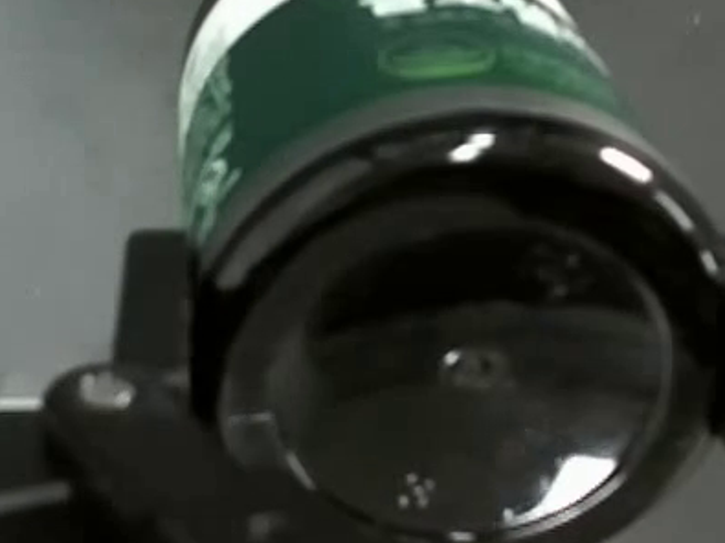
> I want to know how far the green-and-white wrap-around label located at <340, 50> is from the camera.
About 16.2cm.
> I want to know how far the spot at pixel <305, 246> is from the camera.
About 14.4cm.
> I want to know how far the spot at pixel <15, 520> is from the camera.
About 11.3cm.
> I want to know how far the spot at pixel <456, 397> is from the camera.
About 15.4cm.
